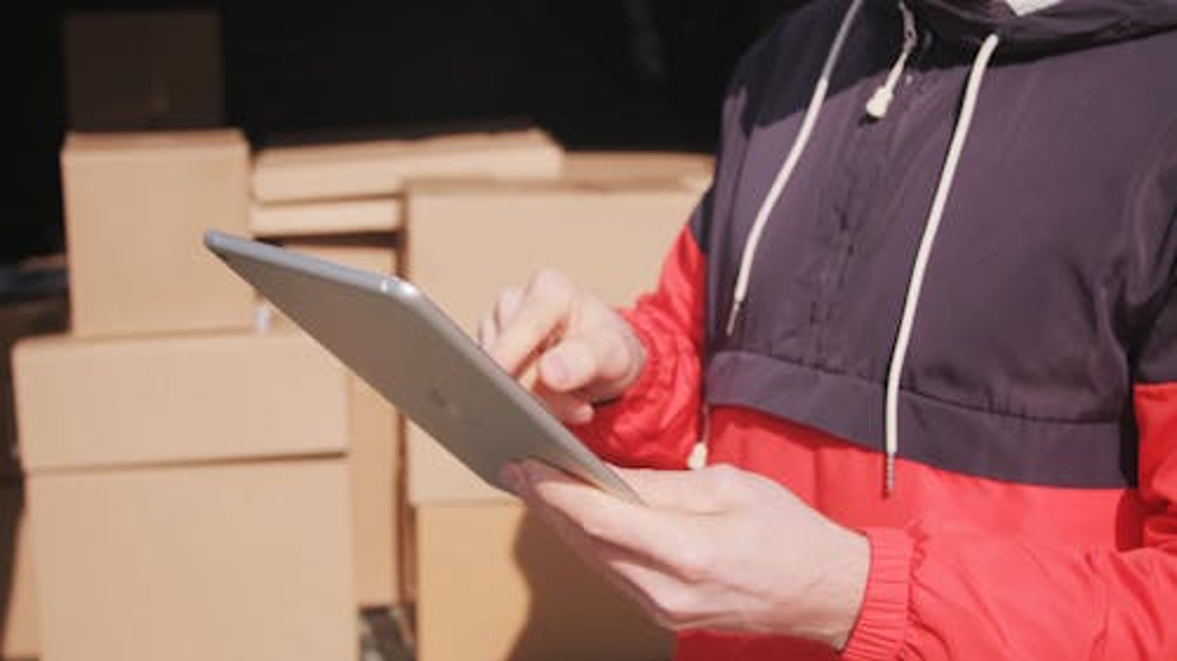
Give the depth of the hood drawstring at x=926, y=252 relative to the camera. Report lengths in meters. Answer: Estimated at 1.34 metres.
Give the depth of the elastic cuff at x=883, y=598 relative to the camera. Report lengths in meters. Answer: Estimated at 1.23 metres.
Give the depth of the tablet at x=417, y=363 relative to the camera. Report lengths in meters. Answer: Estimated at 1.23 metres.
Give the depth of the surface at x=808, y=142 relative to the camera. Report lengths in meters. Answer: Estimated at 1.47 metres.
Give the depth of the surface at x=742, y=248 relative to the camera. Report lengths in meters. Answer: Estimated at 1.47 metres.
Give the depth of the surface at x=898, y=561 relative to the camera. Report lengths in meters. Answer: Estimated at 1.23 metres.
